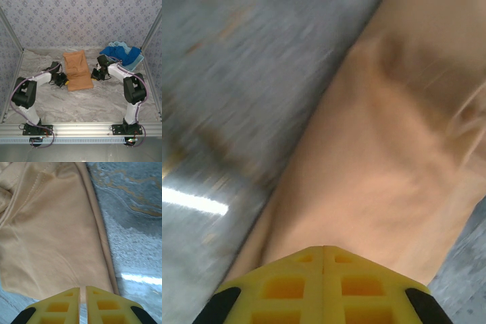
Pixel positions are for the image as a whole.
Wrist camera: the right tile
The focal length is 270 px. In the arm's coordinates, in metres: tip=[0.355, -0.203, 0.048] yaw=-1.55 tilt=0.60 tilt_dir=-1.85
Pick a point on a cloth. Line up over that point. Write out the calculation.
Cloth: at (382, 169)
Going straight down, the gripper lands at: (291, 220)
Error right in the picture: about 0.046 m
Error up in the picture: about 0.009 m
Picture right, in the arm's axes = (cos(yaw), sin(yaw)) = (cos(-1.55), sin(-1.55)) = (0.021, -1.000)
Picture up, in the arm's axes = (-sin(yaw), cos(yaw)) = (1.000, 0.021)
Move = error right * picture right + error up * picture up = 0.046 * (0.021, -1.000) + 0.009 * (1.000, 0.021) = (0.010, -0.046) m
New position = tip + move = (0.355, -0.203) + (0.010, -0.046) = (0.365, -0.249) m
Distance to move = sqrt(0.010^2 + (-0.046)^2) = 0.047 m
Lined up to begin with (within 0.02 m)? 0.047 >= 0.02, so no
